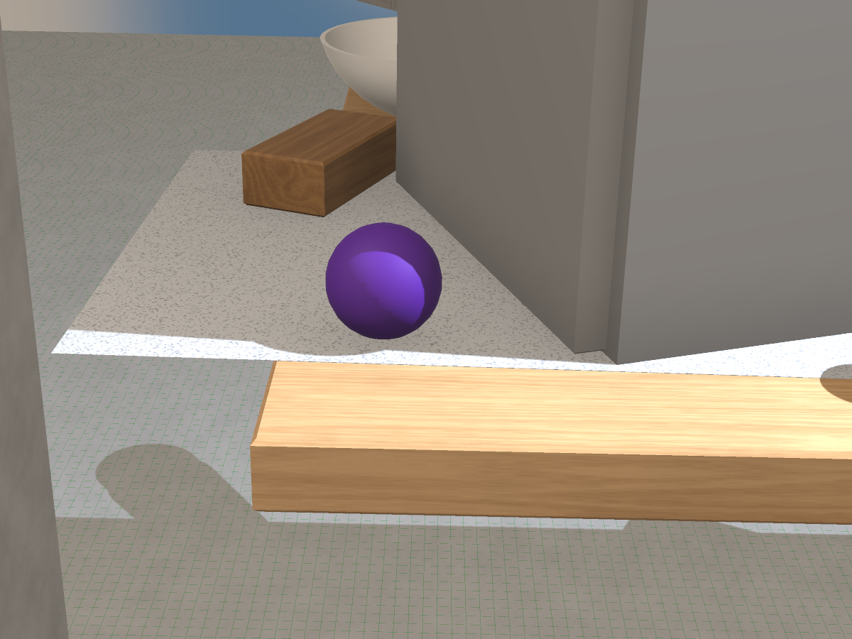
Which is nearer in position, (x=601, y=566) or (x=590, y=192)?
(x=590, y=192)

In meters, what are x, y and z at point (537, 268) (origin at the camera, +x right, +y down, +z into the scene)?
(0.046, -0.021, 0.544)

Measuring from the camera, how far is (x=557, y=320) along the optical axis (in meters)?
0.530

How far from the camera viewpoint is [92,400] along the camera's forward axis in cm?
226.0

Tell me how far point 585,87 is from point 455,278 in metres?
0.140

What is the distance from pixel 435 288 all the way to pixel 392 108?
33.8 cm

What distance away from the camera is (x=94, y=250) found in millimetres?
2920

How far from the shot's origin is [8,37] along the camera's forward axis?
4.970m

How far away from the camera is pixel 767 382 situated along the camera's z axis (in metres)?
0.505

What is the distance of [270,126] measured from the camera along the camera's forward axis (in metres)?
3.898

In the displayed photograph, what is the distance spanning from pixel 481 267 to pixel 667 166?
14.2 cm

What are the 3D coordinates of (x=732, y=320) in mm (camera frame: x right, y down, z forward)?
(123, 0, 527)

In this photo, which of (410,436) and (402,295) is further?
(402,295)

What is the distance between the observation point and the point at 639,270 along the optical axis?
0.503 metres

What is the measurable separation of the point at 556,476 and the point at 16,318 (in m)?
0.679

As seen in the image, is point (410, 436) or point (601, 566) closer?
point (410, 436)

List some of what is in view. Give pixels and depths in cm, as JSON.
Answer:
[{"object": "block", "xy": [319, 162], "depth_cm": 65.9}]

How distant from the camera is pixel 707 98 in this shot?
1.585 ft
